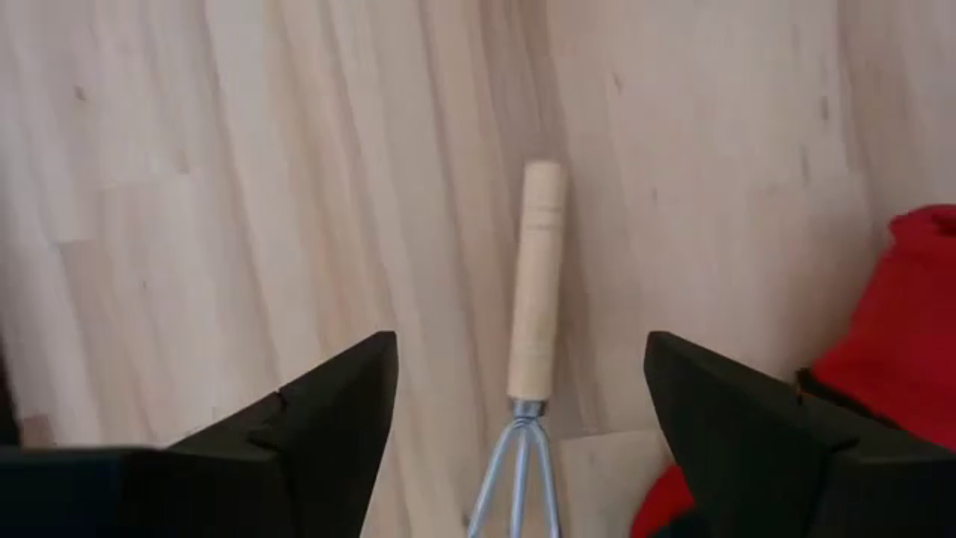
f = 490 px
Is the wooden-handled hand rake near x=537, y=284 to the left or right of the gripper in the image?
A: left
B: right
Answer: B: right
Determine whether a 6.9 cm forward translation of the gripper leaves the fingertips short of the point level with the red glove near x=896, y=329.
A: Yes
B: No
Answer: B: No
Toward which side of the frame must the wooden-handled hand rake near x=537, y=284 be moved to get to the red glove near x=896, y=329? Select left or right.
A: right
B: left
Answer: A: right
